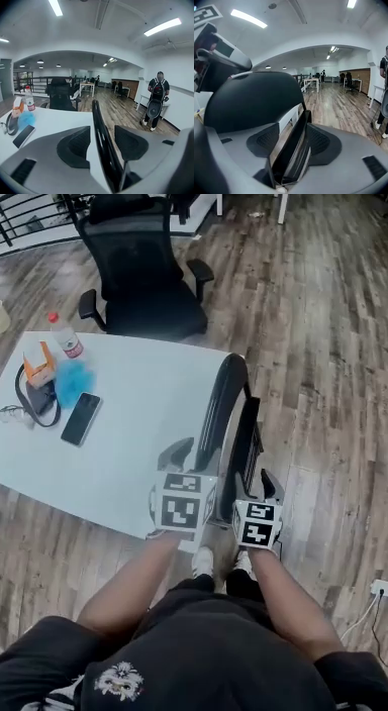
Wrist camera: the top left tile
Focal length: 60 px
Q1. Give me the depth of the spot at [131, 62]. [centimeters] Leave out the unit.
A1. 234.1

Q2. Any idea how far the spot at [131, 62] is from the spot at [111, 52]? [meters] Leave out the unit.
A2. 1.123

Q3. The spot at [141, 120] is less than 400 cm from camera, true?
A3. Yes.

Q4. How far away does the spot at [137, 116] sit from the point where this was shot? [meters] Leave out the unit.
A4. 1.823

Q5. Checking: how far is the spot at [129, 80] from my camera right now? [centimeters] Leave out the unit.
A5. 405.3

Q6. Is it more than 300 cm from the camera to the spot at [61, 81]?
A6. No.

